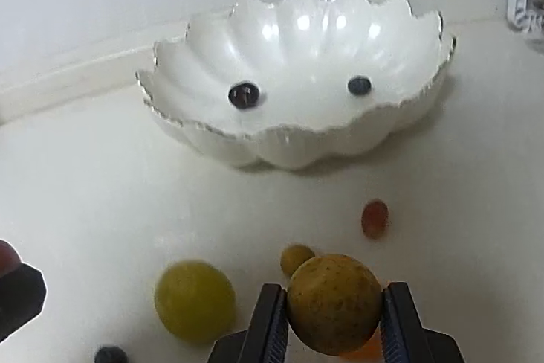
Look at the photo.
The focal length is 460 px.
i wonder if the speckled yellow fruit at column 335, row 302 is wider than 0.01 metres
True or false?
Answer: True
